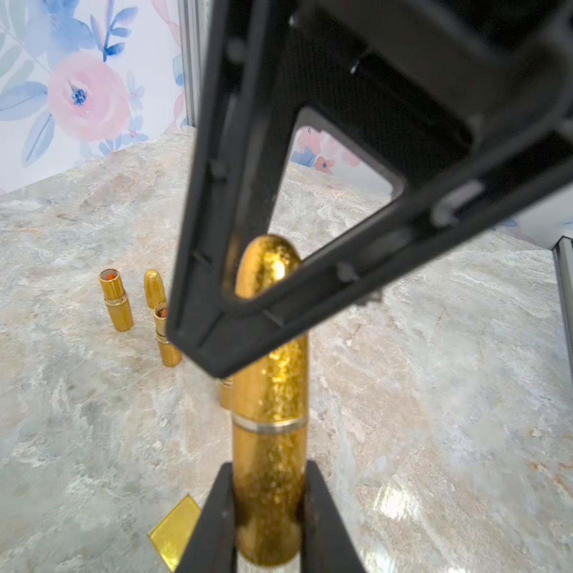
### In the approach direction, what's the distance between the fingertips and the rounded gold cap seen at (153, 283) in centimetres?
22.5 centimetres ahead.

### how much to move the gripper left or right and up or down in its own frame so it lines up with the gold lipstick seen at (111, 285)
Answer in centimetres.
Move 13.6 centimetres left and 3.4 centimetres down.

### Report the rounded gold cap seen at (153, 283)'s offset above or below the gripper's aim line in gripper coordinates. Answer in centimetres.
You'd move 5.0 centimetres down.

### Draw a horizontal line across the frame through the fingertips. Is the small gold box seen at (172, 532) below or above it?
The small gold box seen at (172, 532) appears below the fingertips in the frame.

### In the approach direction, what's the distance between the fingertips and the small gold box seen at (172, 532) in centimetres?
2.0 centimetres ahead.

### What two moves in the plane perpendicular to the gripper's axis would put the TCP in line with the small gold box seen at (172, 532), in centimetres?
It's 4.3 centimetres left and 6.6 centimetres down.

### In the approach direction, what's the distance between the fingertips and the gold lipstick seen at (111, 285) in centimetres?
18.8 centimetres ahead.

